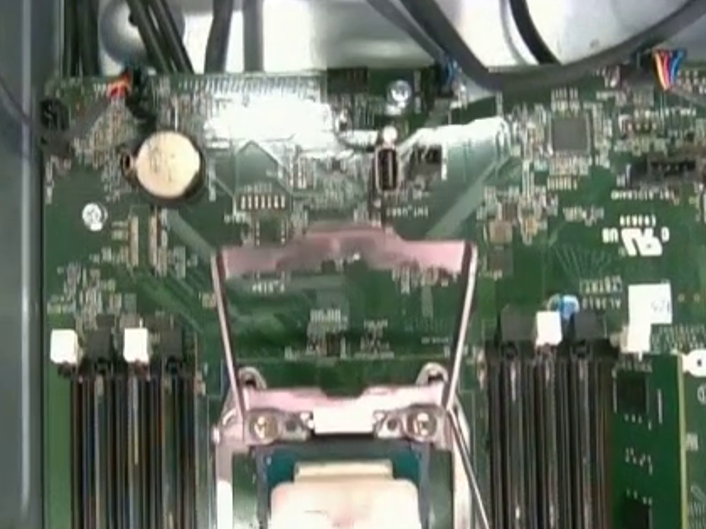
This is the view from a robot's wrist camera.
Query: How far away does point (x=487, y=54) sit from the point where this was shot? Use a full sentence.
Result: The depth of point (x=487, y=54) is 228 mm.
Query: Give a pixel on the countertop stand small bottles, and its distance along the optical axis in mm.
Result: I don't see any countertop stand small bottles in this image.
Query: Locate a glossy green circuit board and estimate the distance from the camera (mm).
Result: (x=566, y=189), 211 mm
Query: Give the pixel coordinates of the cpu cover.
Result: (x=341, y=256)
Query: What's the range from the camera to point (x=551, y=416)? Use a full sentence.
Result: Point (x=551, y=416) sits 199 mm from the camera.
